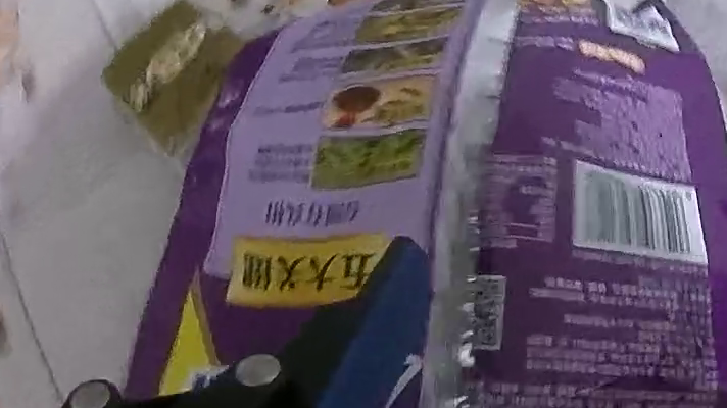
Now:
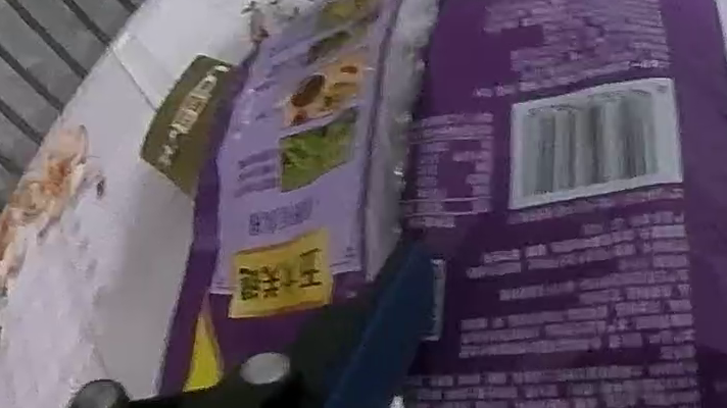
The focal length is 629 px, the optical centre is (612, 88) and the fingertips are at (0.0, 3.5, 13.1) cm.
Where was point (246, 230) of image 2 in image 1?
[261, 216]
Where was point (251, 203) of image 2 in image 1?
[271, 191]
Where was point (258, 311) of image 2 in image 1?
[261, 301]
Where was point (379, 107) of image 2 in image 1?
[449, 136]
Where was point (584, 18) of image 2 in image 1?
[631, 120]
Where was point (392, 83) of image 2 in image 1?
[464, 119]
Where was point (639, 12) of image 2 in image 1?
[670, 128]
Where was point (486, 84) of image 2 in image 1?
[552, 135]
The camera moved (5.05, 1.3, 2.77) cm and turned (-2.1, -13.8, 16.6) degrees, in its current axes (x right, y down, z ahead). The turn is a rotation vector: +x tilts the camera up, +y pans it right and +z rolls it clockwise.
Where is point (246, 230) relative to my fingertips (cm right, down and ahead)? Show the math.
Same point in image 1: (261, 216)
Lens distortion: too large to triangulate
Depth ≈ 13.5 cm
Right of the camera ≈ -9.2 cm
Down from the camera ≈ 3.6 cm
Offset = (right, down, depth) − fingertips = (-9.2, 3.6, 13.5) − (0.0, 3.5, 13.1) = (-9.2, 0.1, 0.4) cm
Between the fingers? no
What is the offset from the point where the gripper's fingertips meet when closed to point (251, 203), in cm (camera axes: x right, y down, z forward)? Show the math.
Same point in image 1: (271, 191)
Lens distortion: too large to triangulate
Depth ≈ 13.9 cm
Right of the camera ≈ -9.2 cm
Down from the camera ≈ 2.9 cm
Offset = (right, down, depth) − fingertips = (-9.2, 2.9, 13.9) − (0.0, 3.5, 13.1) = (-9.2, -0.6, 0.8) cm
Between the fingers? no
